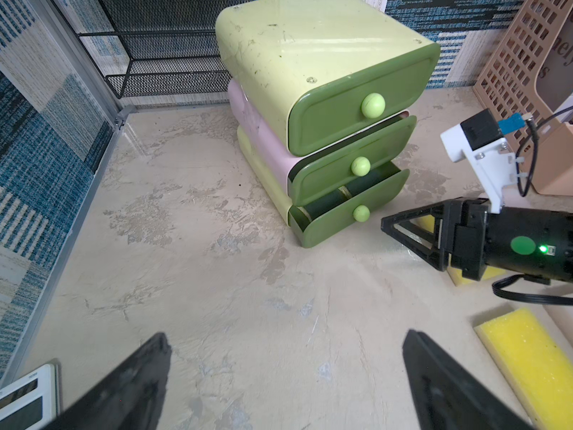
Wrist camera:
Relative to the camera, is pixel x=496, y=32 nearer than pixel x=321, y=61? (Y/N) N
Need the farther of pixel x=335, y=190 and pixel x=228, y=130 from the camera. Pixel x=228, y=130
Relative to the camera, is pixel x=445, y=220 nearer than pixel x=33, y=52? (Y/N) Y
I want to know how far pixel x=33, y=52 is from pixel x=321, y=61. 50.5 cm
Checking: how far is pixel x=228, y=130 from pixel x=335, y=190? 30.5 cm
